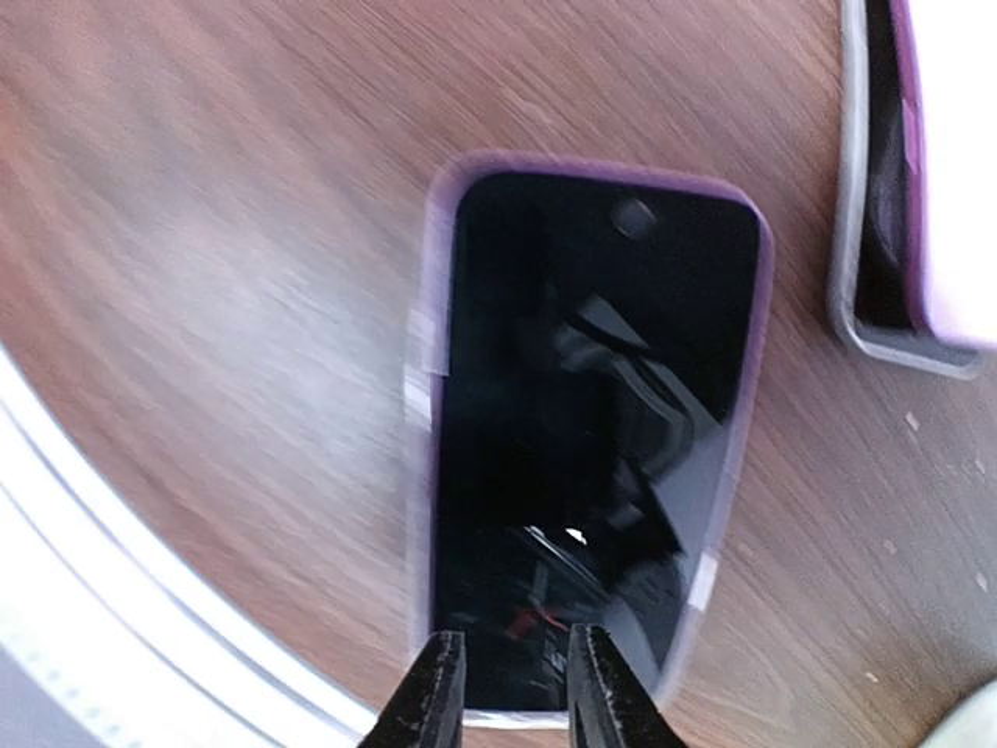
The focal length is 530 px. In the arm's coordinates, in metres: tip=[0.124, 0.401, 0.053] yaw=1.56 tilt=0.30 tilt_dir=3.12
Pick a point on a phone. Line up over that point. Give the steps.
Phone: pixel (589, 315)
Spot straight below the gripper: (513, 573)
Offset right in the image ≈ 0.017 m
Offset up in the image ≈ 0.063 m
Image right, in the arm's axes = (cos(yaw), sin(yaw)) = (cos(1.56), sin(1.56)) = (0.011, 1.000)
Image up, in the arm's axes = (-sin(yaw), cos(yaw)) = (-1.000, 0.011)
Move = offset right × image right + offset up × image up = 0.017 × (0.011, 1.000) + 0.063 × (-1.000, 0.011) = (-0.063, 0.018) m
Goal = tip + move = (0.124, 0.401) + (-0.063, 0.018) = (0.061, 0.419) m
Distance to move = √((-0.063)² + 0.018²) = 0.066 m
Already lined up (within 0.02 m)? 0.066 ≥ 0.02, so no
